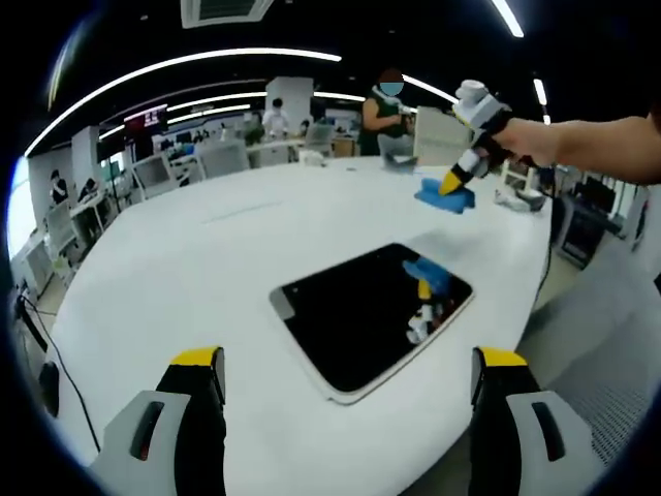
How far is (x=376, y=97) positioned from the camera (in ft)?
4.373

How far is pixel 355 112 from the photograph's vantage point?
5.029 m

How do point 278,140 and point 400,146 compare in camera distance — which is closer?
point 400,146

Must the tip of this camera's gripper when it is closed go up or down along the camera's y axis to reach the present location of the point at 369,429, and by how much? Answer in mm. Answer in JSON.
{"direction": "down", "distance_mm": 85}

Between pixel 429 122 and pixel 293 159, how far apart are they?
2.246 meters

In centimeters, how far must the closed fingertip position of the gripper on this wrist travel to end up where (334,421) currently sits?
8.1

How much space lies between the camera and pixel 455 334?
206 mm

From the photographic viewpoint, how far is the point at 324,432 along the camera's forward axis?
12.5 centimetres

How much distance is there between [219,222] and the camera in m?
0.445

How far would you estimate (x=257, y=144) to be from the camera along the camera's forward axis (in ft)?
9.623

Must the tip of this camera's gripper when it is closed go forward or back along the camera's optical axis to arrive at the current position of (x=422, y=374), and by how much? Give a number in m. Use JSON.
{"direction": "forward", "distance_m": 0.045}

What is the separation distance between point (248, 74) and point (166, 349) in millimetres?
5919

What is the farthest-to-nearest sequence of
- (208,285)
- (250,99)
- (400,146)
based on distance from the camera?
(250,99), (400,146), (208,285)

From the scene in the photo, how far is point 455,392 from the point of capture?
14.8cm

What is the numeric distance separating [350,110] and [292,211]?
5824 mm

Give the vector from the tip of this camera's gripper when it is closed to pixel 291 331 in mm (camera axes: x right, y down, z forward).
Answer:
(-48, 28, 84)

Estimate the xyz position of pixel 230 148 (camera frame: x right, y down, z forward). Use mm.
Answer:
(-899, -843, 1462)

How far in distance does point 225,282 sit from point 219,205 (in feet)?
1.251

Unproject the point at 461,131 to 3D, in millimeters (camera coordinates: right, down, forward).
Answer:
(894, -912, 1294)

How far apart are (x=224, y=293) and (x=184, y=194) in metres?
0.723

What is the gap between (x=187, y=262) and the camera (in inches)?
12.14

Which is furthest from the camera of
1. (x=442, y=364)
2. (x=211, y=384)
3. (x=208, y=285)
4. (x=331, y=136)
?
(x=331, y=136)

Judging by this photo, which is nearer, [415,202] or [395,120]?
[415,202]

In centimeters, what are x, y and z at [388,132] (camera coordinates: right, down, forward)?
(34.4, -88.9, 142.9)

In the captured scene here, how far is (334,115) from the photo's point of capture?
193.77 inches

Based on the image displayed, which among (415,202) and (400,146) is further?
(400,146)

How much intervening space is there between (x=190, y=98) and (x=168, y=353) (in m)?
6.173
